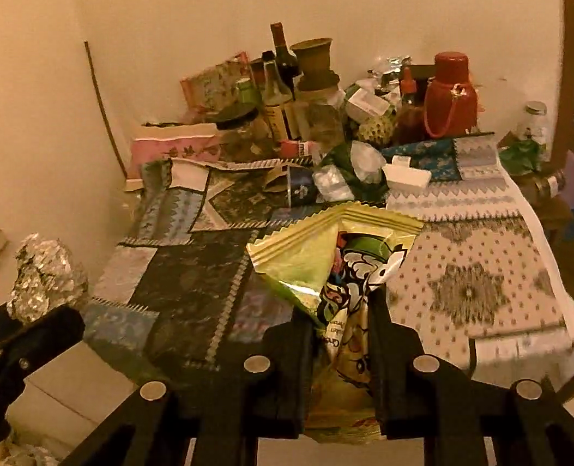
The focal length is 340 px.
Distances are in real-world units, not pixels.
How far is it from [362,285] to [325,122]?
60.3 centimetres

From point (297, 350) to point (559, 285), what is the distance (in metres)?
0.41

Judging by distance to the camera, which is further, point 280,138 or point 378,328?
point 280,138

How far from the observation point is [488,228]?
1.392 feet

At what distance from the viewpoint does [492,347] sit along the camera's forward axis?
29.8 centimetres

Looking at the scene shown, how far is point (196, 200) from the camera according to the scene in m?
0.67

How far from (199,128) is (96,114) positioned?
0.56 meters

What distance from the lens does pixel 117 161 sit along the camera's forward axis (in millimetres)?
1132

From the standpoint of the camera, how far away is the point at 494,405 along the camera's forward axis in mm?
60

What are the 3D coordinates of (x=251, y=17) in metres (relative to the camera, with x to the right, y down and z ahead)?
(-0.115, -0.574, 0.765)

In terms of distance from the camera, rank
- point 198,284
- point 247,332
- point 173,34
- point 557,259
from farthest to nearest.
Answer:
point 173,34
point 557,259
point 198,284
point 247,332

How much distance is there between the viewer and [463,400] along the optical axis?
0.197ft

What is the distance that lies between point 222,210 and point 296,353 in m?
0.57

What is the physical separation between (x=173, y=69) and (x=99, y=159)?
1.382ft

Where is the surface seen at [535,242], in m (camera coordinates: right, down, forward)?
(0.344, 0.018, 0.374)

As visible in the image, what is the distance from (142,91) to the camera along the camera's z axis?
975 mm

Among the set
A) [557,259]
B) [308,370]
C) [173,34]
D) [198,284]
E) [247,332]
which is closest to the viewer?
[308,370]

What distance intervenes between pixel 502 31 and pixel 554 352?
0.81 m

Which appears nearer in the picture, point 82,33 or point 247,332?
point 247,332

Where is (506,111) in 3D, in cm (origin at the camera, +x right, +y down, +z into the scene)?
(62.6, -35.3, 77.0)

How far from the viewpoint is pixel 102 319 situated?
50.1cm

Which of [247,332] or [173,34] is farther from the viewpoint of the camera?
[173,34]

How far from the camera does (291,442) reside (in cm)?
90.9
